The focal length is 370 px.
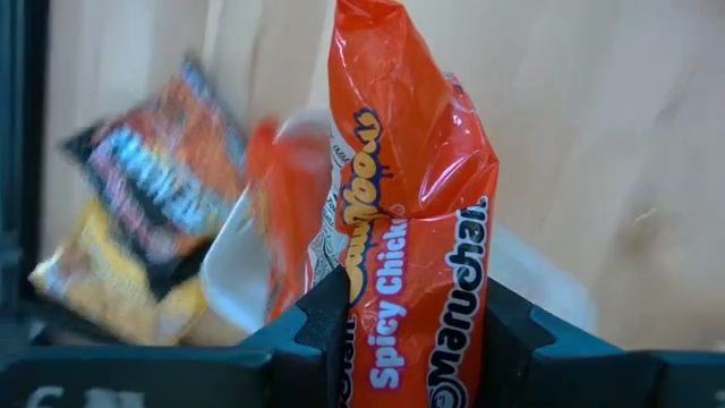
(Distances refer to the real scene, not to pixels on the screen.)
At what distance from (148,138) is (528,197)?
271 millimetres

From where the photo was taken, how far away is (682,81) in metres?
0.227

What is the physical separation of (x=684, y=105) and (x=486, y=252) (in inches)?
9.68

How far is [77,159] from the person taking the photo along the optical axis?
26.1 centimetres

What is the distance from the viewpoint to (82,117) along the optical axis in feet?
1.012

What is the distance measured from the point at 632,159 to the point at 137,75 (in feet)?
1.220

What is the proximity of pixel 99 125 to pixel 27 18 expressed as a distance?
5.02 inches

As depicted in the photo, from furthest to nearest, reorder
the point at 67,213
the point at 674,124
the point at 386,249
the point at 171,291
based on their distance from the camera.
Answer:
the point at 67,213
the point at 171,291
the point at 674,124
the point at 386,249

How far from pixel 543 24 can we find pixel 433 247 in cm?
23.0

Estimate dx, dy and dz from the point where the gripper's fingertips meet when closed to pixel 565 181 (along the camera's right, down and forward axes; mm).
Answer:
(126, -37, 139)

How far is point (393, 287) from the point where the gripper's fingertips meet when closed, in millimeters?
37

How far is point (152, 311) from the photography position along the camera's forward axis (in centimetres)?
29.5

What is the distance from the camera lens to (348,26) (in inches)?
3.41

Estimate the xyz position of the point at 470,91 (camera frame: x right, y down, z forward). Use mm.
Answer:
(72, -80, 251)

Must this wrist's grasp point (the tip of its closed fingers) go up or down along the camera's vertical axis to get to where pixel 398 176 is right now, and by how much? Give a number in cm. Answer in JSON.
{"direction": "up", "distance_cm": 2.6}

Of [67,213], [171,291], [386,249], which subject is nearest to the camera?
[386,249]

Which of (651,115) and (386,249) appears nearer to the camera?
(386,249)

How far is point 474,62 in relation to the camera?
24.8cm

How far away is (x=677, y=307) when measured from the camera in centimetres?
24.7

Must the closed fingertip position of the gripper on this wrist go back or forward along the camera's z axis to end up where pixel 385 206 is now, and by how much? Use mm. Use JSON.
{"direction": "back", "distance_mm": 30}

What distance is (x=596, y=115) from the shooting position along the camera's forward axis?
0.783 feet

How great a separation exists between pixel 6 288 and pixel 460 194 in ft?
1.419

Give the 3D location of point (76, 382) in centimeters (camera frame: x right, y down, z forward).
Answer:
(-2.9, 1.7, 3.6)

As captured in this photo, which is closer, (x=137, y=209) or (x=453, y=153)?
(x=453, y=153)

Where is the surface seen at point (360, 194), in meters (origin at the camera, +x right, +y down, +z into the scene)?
(-0.001, -0.003, 0.082)

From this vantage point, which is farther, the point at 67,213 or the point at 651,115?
the point at 67,213

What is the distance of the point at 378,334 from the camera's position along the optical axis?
2.77 inches
